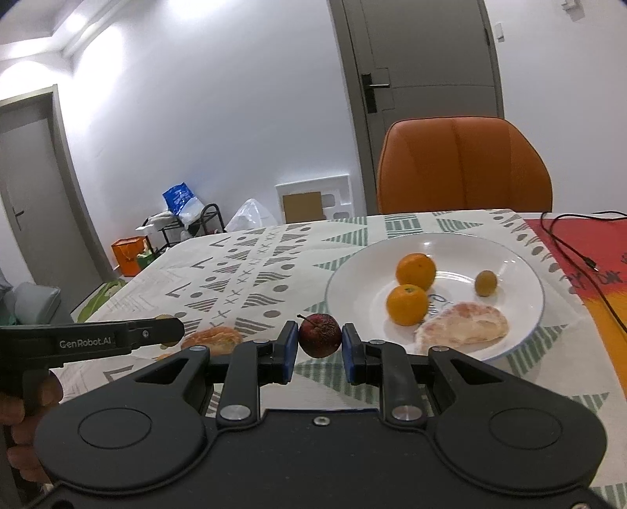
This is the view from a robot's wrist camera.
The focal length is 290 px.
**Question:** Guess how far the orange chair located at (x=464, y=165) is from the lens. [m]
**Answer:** approx. 0.662 m

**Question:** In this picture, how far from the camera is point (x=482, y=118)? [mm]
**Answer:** approx. 641 mm

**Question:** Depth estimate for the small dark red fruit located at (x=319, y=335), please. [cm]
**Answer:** approx. 12.7 cm

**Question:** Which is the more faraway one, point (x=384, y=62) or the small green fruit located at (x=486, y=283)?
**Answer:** point (x=384, y=62)

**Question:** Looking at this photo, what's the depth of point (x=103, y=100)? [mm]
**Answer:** approx. 1628 mm

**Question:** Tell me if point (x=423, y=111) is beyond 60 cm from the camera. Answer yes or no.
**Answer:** yes

